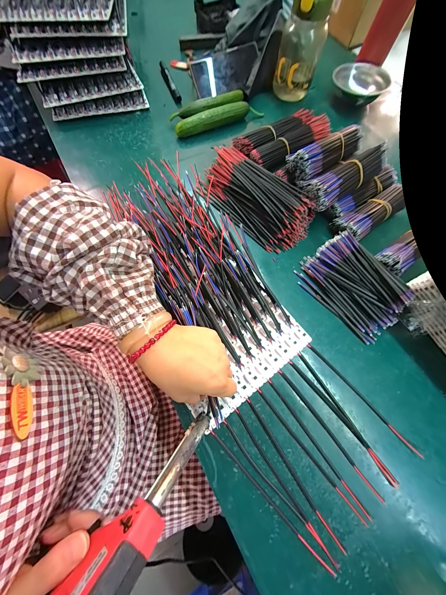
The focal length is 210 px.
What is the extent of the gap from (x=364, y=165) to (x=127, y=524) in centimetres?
53.2

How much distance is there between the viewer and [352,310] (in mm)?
326

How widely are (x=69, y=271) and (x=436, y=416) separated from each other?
0.48 metres

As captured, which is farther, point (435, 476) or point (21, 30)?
point (21, 30)

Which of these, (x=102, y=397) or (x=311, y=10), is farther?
(x=311, y=10)

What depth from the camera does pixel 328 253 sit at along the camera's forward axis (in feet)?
1.11

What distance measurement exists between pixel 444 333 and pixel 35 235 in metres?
0.52

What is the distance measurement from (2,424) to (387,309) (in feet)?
1.46

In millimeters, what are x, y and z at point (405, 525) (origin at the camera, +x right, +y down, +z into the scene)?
(216, 270, 244)

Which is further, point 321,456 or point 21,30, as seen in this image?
point 21,30

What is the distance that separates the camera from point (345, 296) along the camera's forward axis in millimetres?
330

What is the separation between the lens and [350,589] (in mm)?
222

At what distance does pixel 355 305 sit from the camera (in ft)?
1.07

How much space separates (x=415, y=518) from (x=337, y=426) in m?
0.12

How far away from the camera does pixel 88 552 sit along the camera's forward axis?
6.40 inches

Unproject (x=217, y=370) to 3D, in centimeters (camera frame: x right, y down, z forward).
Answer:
(-0.5, 7.7, 21.8)

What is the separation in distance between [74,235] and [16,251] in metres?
0.06

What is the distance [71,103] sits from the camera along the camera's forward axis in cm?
41.7

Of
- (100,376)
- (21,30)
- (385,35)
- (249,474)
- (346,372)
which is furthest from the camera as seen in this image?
(385,35)

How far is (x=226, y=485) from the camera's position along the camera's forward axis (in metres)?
0.25

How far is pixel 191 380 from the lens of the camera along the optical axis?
20.7cm

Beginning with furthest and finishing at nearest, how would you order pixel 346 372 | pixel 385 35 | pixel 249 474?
1. pixel 385 35
2. pixel 346 372
3. pixel 249 474

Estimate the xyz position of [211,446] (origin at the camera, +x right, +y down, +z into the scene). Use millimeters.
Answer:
(-14, 187, 259)
